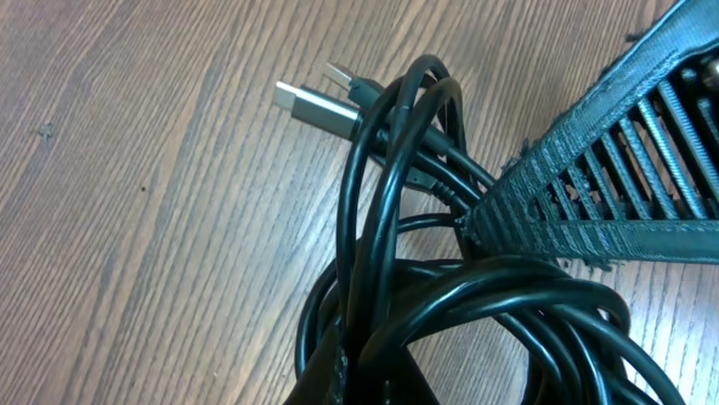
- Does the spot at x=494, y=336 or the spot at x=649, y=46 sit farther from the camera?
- Given the spot at x=494, y=336 and the spot at x=649, y=46, the farther one from the lens is the spot at x=494, y=336.
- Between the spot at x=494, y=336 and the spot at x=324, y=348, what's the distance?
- Measured in 3D, the distance from the spot at x=494, y=336 to the spot at x=324, y=348 is 200 mm.
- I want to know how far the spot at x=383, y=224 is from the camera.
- Along the camera's viewing axis, the spot at x=383, y=224 is 91 mm out.
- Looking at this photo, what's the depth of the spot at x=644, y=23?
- The distance between the lens and the spot at x=644, y=23 is 280 mm.
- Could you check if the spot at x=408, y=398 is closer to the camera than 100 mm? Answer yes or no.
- Yes.
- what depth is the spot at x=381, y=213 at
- Looking through the camera, the spot at x=381, y=213 is about 91 mm away.
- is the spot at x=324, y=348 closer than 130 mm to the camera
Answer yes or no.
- Yes.
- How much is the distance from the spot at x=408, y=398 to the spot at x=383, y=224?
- The real-world distance between the spot at x=408, y=398 and the spot at x=383, y=224 is approximately 40 mm.
